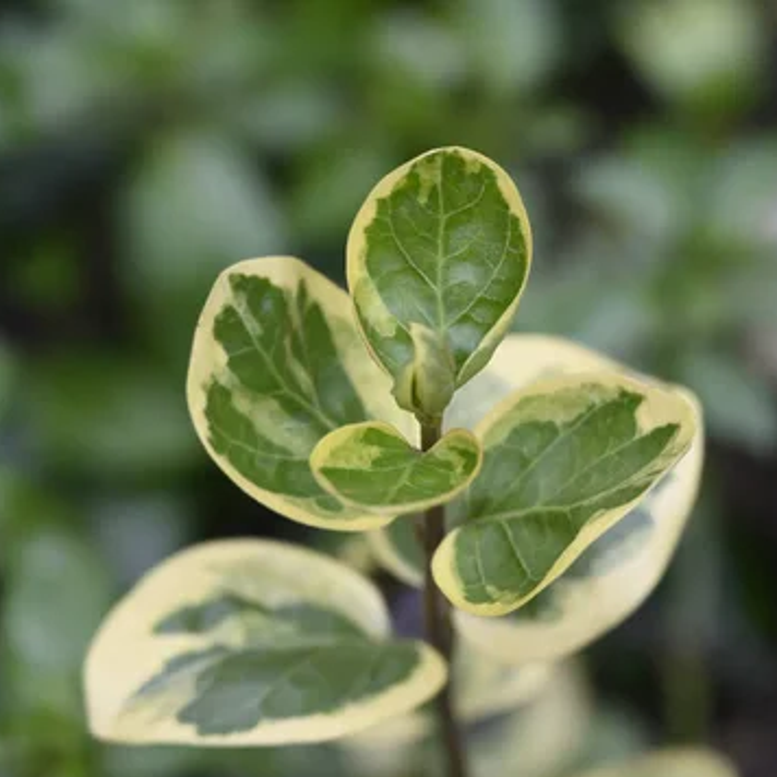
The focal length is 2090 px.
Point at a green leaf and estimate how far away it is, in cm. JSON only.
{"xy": [252, 653], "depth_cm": 22.9}
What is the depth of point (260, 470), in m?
0.21
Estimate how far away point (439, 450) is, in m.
0.20
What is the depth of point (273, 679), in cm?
22.5
